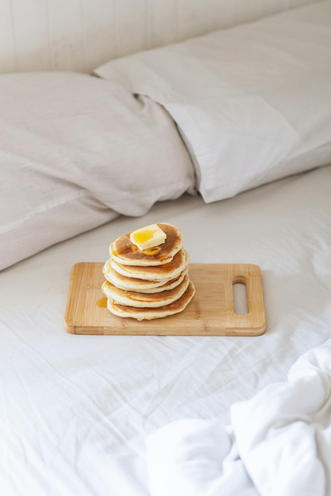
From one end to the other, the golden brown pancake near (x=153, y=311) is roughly 10.5 cm.
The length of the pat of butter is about 4.6 cm.
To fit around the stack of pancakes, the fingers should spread 12.0 cm.
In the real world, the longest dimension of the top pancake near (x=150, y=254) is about 9.6 cm.
